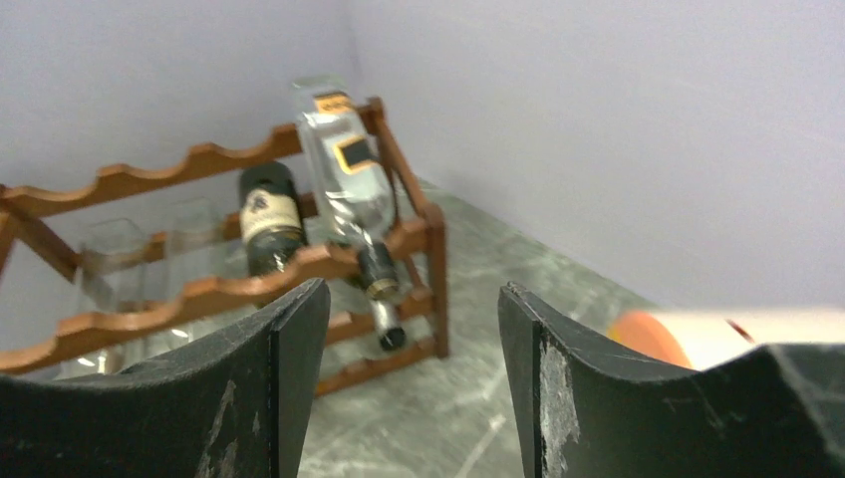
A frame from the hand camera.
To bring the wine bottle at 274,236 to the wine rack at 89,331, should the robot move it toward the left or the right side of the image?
left
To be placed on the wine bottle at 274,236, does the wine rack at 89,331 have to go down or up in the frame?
up
